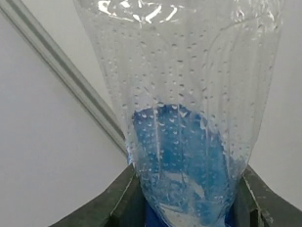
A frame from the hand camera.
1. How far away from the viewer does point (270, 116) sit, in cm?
47 centimeters.
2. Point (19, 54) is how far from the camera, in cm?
69 centimeters.
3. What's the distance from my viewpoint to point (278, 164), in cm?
52 centimeters.
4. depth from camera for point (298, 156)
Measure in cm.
48 centimeters.
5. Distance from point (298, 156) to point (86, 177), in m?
0.40 meters.
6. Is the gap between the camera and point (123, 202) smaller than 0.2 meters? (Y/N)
Y.
